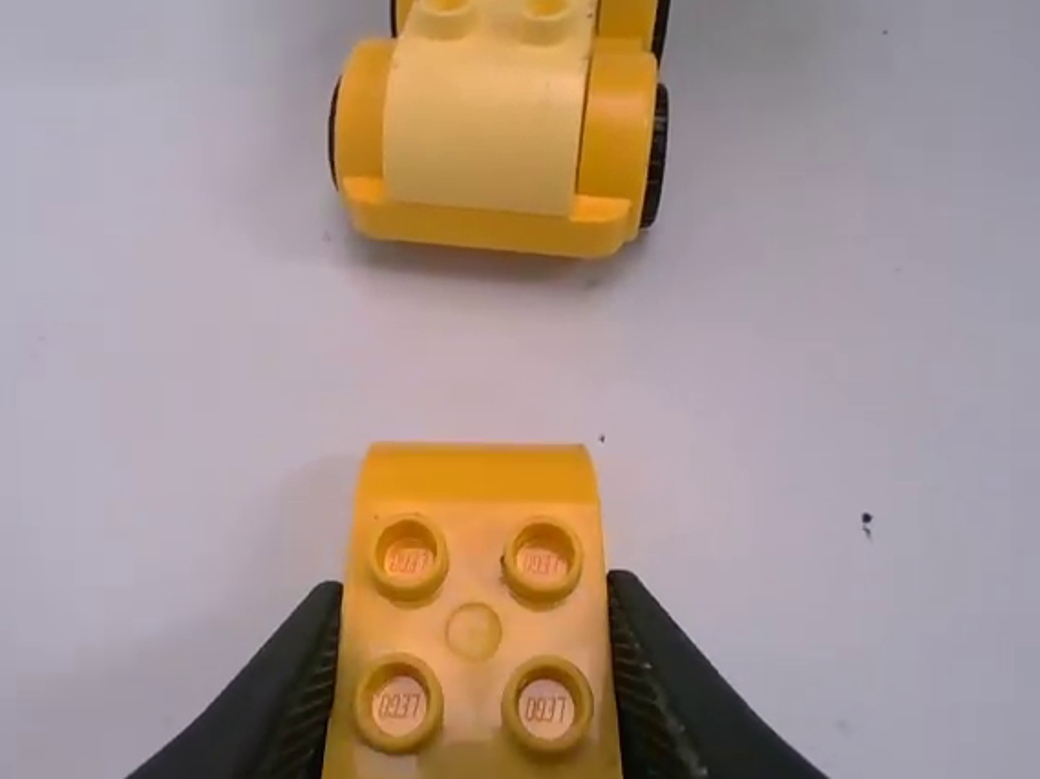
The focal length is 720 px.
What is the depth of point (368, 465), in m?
0.098
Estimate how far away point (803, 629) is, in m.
0.102
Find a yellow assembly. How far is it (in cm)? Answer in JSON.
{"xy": [501, 127], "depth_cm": 11.6}
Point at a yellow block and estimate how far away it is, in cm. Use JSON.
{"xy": [474, 662], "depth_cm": 8.1}
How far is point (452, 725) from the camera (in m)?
0.078
